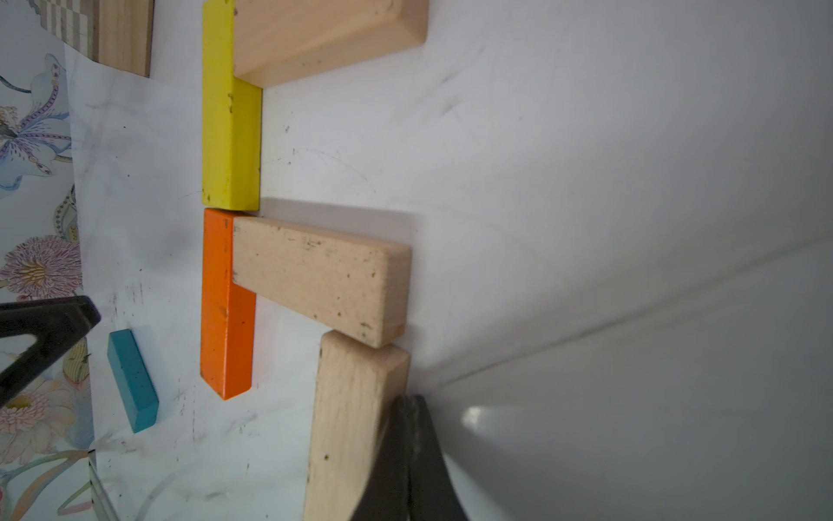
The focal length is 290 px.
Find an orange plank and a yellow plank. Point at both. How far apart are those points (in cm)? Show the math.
Orange plank: at (227, 330), depth ≈ 13.9 cm
Yellow plank: at (232, 98), depth ≈ 12.3 cm
Offset across the image ≈ 9.6 cm
Depth offset = 13.9 − 12.3 = 1.6 cm
Distance = √(offset across the image² + depth offset²) = √(9.6² + 1.6²) = 9.7 cm
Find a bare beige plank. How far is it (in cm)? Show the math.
Pixel: (339, 277)
Edges: (311, 317), (327, 230)
Size in the image = √((327 − 311)² + (317 − 230)²) = 88 px
Real size ≈ 2.9 cm
Depth = focal length × real size / size in the image = 290 × 2.9 / 88 = 9.6 cm
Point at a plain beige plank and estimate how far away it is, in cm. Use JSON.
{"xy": [296, 38], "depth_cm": 9.8}
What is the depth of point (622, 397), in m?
0.066
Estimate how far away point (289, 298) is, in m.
0.107
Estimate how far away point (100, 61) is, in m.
0.196
